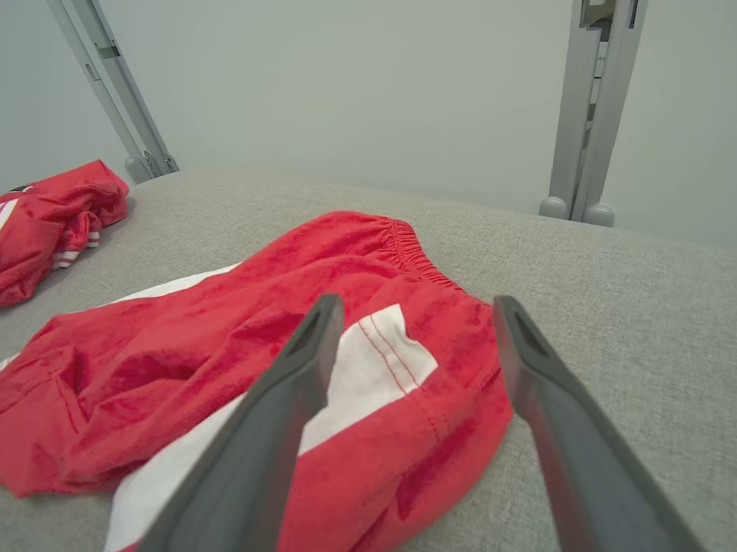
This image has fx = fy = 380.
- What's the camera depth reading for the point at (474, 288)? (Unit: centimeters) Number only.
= 23.6
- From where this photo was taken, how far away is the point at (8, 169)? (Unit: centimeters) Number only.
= 81.3
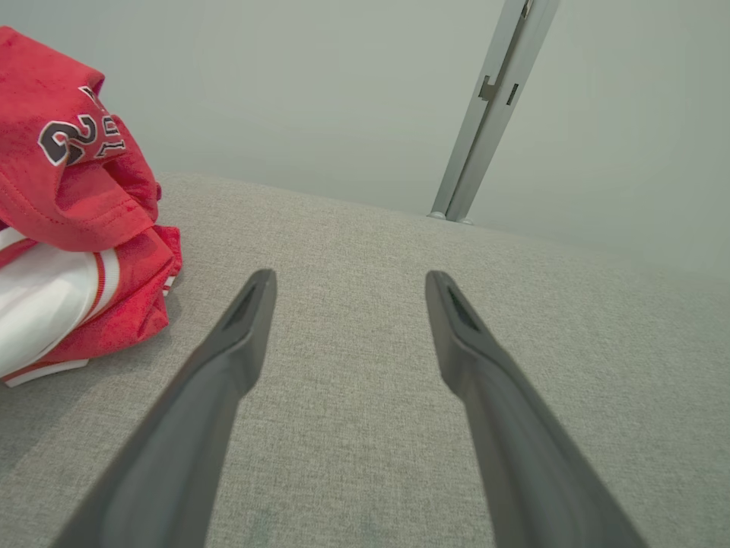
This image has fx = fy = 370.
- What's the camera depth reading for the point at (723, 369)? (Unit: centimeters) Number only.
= 32.7
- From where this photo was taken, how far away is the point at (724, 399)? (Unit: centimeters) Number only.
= 29.5
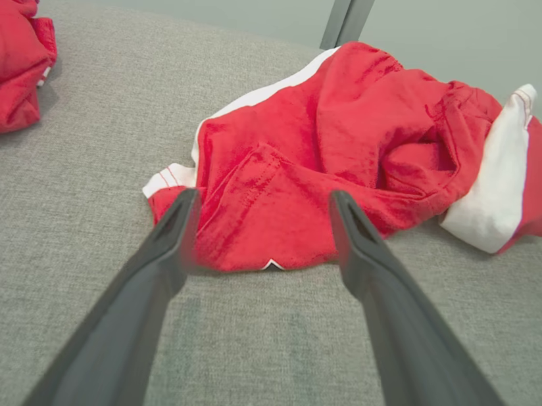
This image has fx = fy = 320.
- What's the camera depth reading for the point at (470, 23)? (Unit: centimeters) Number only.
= 64.2
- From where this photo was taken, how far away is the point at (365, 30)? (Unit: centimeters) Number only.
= 64.5
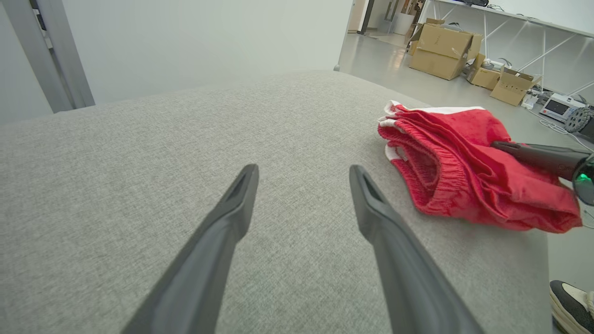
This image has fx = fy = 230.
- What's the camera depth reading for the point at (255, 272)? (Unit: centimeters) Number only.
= 12.9
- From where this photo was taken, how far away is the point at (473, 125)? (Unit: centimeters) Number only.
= 25.4
